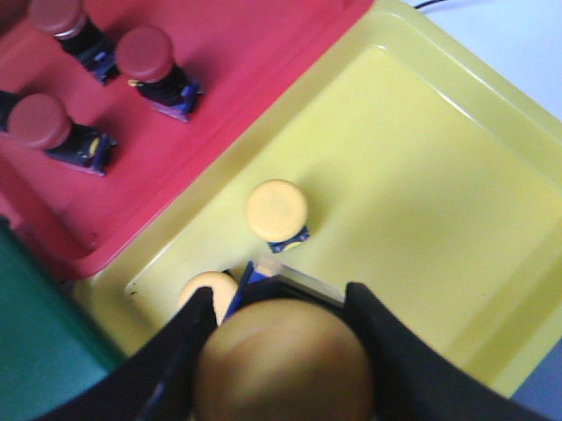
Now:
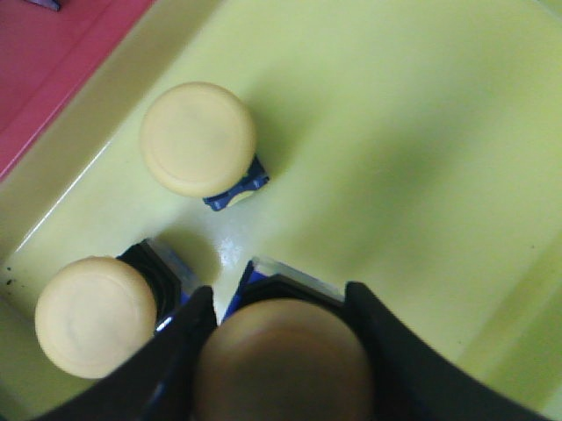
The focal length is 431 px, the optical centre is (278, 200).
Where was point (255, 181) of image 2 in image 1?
[301, 236]
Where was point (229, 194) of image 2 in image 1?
[286, 243]
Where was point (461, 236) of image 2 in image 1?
[435, 286]
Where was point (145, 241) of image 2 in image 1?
[228, 271]
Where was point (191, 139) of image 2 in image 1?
[272, 209]
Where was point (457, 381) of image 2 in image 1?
on the gripper
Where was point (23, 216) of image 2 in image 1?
[150, 249]
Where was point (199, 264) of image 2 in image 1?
hidden
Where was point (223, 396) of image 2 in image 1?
moved
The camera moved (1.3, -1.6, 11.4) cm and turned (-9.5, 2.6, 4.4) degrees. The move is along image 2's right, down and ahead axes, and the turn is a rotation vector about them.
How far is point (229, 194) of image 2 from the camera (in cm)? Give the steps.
Same point in image 1: (286, 243)
Lens distortion: small
Corrected for the turn = (286, 243) rotated by (9.5, -2.6, -4.4) degrees = (267, 171)
Shift in x = 267 - 229 = 38 px
Pixels from centre = 267 - 278 = -11 px
Depth = (focal length * move right - pixels from centre * move ahead) / shift = (431 * 1.3 - (-11) * 11.4) / 38 = (560.3 - (-125.4)) / 38 = 685.7 / 38 = 18.0 cm
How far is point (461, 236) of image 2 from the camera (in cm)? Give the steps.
Same point in image 1: (435, 286)
Lens distortion: small
Corrected for the turn = (435, 286) rotated by (9.5, -2.6, -4.4) degrees = (414, 202)
Shift in x = 414 - 461 = -47 px
Pixels from centre = 414 - 278 = 136 px
Depth = (focal length * move right - pixels from centre * move ahead) / shift = (431 * 1.3 - 136 * 11.4) / (-47) = (560.3 - 1550.4) / (-47) = -990.1 / (-47) = 21.1 cm
